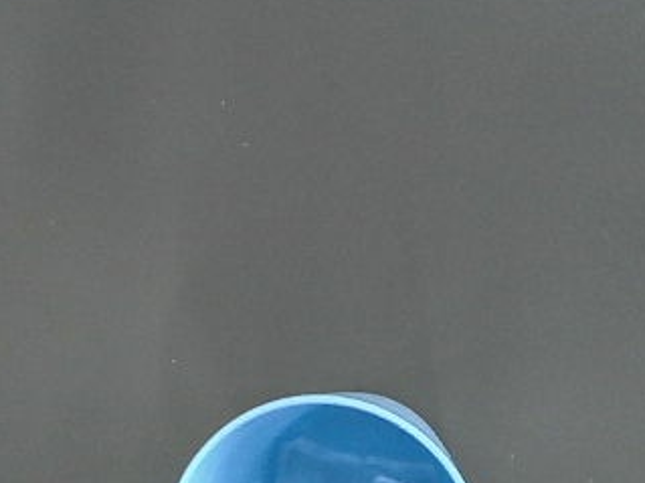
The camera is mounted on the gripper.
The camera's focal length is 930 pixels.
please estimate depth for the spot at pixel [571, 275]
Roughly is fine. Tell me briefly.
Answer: Looks like 29 centimeters.
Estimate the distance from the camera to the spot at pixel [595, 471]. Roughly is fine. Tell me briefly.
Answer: Close to 29 centimeters.
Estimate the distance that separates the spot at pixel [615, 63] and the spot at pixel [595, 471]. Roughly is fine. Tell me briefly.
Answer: Straight line: 13 centimeters.
